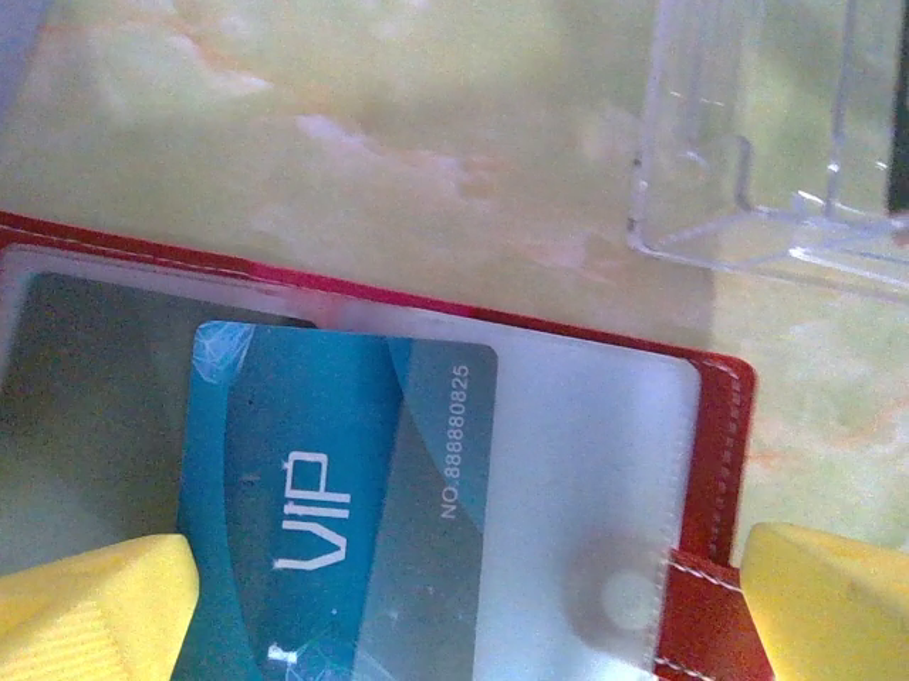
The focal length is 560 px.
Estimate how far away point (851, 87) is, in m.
0.122
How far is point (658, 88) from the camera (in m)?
0.118
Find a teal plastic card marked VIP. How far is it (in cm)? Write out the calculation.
Position in the image: (333, 495)
Edges: (180, 498), (482, 522)
Span in pixels = √((482 − 180)² + (522 − 498)²) = 303 px
Physical span ≈ 5.1 cm
Depth = focal length × physical span ÷ span in pixels = 560 × 5.1 ÷ 303 = 9.4 cm
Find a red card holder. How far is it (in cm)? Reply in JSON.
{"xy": [708, 639], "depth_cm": 10.0}
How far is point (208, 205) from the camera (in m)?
0.109
